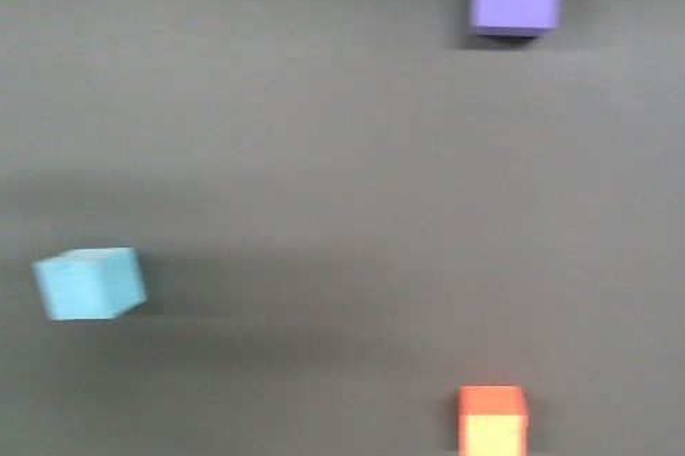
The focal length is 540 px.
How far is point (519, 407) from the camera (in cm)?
56.2
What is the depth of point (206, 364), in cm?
60.5
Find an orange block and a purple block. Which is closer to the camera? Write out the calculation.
Orange block: pixel (494, 416), depth ≈ 55.0 cm
Purple block: pixel (515, 2), depth ≈ 42.2 cm
Compare the depths: 42.2 < 55.0
Closer to the camera: purple block
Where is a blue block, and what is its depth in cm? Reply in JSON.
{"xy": [83, 283], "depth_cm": 51.4}
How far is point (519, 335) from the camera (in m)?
0.576
